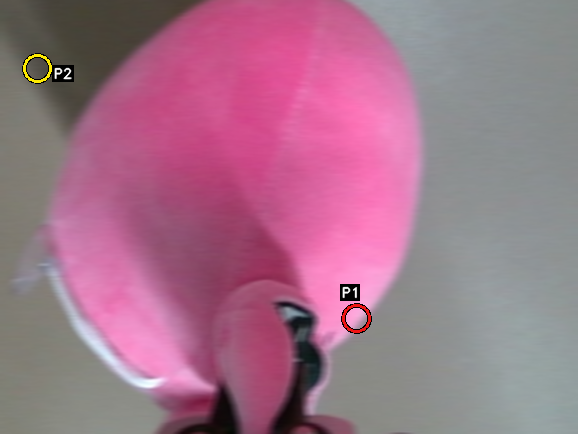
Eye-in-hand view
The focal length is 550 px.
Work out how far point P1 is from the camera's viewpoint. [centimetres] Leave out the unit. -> 18.6
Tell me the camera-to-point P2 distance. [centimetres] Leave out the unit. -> 31.4
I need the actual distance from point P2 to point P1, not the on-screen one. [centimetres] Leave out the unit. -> 24.3
